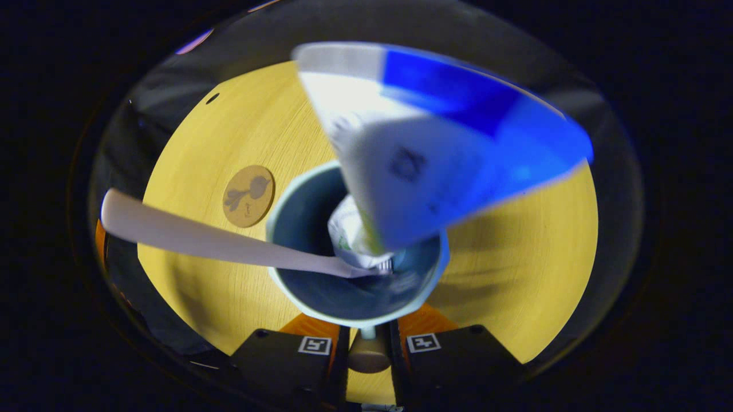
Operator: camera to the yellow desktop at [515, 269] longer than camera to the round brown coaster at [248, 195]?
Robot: no
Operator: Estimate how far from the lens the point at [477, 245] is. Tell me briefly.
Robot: Roughly 0.153 m.
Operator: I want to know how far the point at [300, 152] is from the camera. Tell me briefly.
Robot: Maybe 0.190 m.
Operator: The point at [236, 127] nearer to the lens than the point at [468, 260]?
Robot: no
